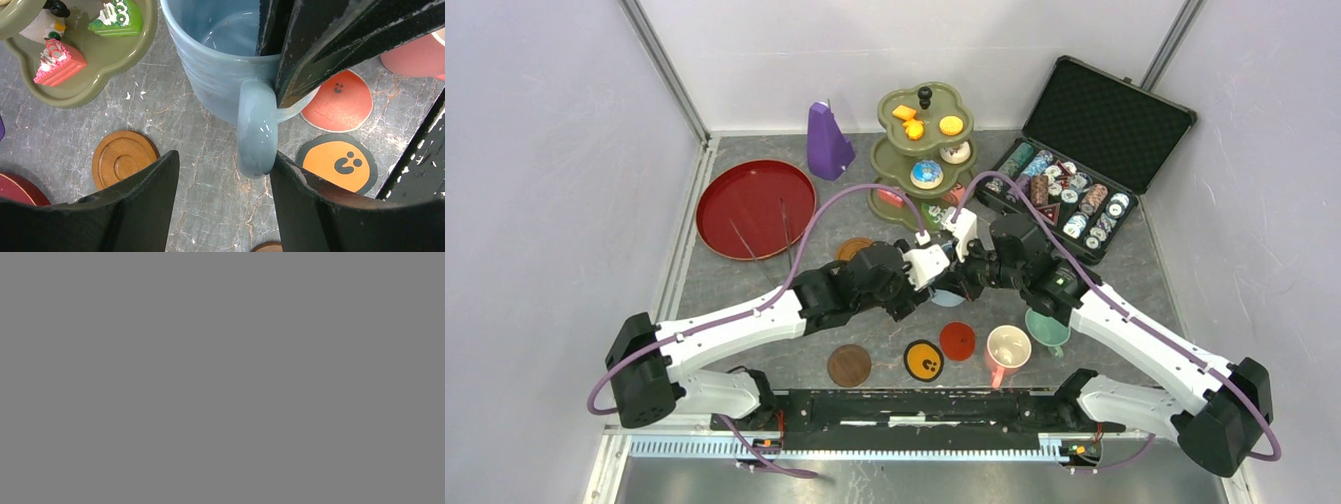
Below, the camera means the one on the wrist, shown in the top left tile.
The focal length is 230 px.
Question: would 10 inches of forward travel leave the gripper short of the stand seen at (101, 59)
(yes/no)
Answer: No.

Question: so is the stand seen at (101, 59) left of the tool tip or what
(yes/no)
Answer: Yes.

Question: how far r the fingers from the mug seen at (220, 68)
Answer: Looks like 2.6 inches.

